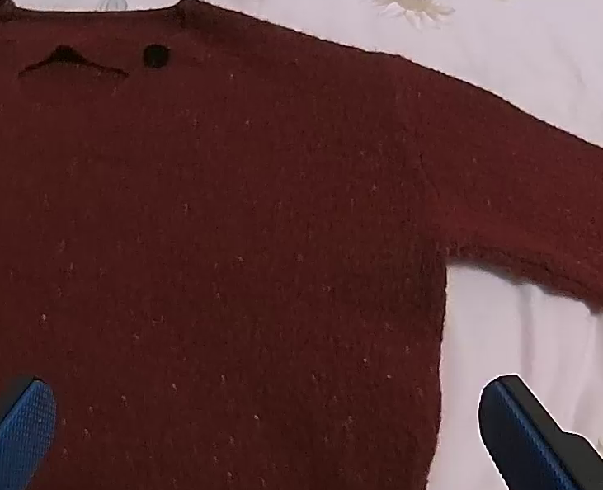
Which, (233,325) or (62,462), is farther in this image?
(233,325)

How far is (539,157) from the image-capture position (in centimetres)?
35.9

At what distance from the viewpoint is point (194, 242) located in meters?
0.278

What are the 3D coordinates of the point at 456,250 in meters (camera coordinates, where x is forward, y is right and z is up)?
(0.310, 0.097, -0.004)

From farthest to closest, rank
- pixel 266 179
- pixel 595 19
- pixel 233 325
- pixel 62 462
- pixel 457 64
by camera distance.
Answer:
pixel 595 19 > pixel 457 64 > pixel 266 179 > pixel 233 325 > pixel 62 462

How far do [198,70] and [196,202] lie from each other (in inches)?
4.36

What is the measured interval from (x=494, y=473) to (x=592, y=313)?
0.138 m

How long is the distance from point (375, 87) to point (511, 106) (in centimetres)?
12.1

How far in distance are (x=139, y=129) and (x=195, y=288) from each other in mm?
117

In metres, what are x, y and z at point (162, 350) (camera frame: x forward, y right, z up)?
(0.247, -0.069, -0.054)

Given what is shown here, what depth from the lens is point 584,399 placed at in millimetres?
287

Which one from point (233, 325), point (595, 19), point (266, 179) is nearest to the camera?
point (233, 325)

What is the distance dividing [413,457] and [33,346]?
205mm

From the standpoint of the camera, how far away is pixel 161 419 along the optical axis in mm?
230

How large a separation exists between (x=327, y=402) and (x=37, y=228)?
18.8 centimetres

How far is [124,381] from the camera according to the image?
0.773 ft

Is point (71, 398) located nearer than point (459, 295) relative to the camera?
Yes

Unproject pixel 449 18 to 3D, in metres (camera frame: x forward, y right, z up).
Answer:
(0.435, 0.143, 0.213)

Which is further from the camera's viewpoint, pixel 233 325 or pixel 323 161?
pixel 323 161

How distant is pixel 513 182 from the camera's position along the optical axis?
13.44 inches

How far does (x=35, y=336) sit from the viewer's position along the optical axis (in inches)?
9.32

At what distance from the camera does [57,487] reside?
20.4 cm

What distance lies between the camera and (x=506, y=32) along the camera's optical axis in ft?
1.454
